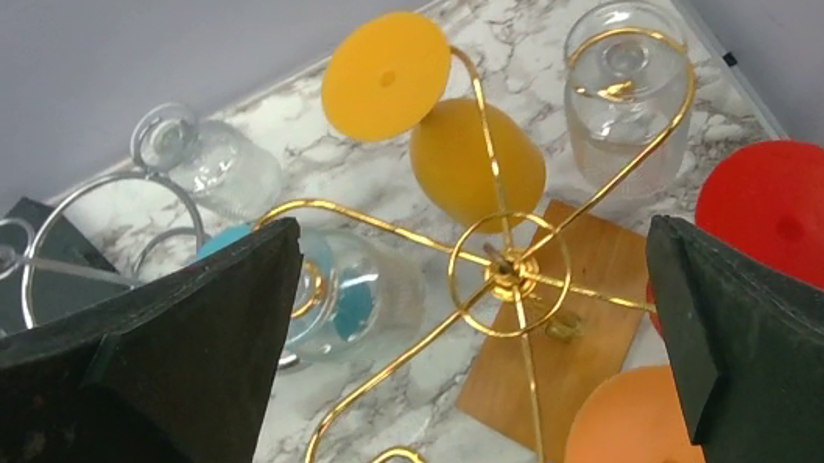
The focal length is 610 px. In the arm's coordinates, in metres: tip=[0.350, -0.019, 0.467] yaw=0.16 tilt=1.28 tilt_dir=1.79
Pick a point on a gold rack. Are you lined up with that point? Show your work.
Gold rack: at (511, 268)
Spot straight below the gripper: (599, 363)
Error right in the image ≈ -0.016 m
Error up in the image ≈ 0.019 m
Image right, in the arm's axes = (cos(yaw), sin(yaw)) = (cos(0.16), sin(0.16)) = (0.987, 0.159)
Image up, in the arm's axes = (-sin(yaw), cos(yaw)) = (-0.159, 0.987)
Move = error right × image right + error up × image up = -0.016 × (0.987, 0.159) + 0.019 × (-0.159, 0.987) = (-0.019, 0.016) m
Target = tip + move = (0.350, -0.019) + (-0.019, 0.016) = (0.331, -0.003) m
Distance to move = √((-0.019)² + 0.016²) = 0.025 m
Lined up (within 0.02 m)? 0.025 ≥ 0.02, so no
